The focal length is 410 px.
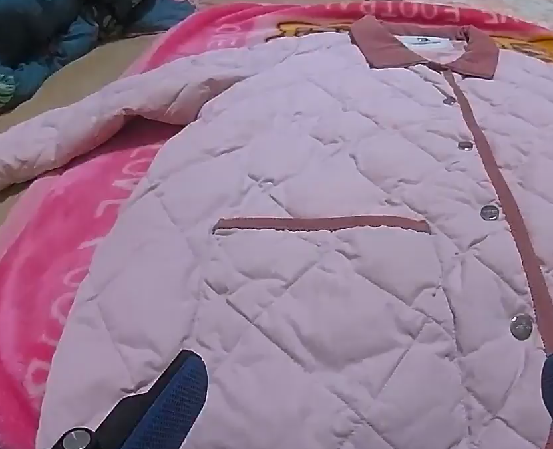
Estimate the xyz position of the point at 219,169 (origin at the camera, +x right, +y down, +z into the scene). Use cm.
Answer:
(-4.7, -4.4, 33.0)

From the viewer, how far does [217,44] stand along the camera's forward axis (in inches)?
25.85

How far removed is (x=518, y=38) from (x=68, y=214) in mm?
809

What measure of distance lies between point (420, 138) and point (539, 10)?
100.5 centimetres

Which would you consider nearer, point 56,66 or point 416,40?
point 416,40

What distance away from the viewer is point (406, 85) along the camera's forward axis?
44.6 cm

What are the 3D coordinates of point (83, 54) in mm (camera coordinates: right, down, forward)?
(-434, -359, 763)

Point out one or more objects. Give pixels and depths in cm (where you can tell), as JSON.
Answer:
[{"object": "pink quilted jacket", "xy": [359, 233], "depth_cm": 25.1}, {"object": "bright pink blanket", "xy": [6, 325]}]

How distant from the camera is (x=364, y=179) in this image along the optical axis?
30.4cm

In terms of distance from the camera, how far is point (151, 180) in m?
0.329

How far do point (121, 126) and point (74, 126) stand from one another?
6.3cm

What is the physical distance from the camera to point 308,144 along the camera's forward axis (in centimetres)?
35.2

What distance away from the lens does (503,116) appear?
39.2 centimetres

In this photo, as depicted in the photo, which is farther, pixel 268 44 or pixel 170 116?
pixel 268 44

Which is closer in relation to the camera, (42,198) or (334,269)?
(334,269)

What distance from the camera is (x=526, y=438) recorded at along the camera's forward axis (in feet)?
0.516

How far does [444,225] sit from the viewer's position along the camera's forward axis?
0.258 m

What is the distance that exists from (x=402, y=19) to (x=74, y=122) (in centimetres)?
60.1
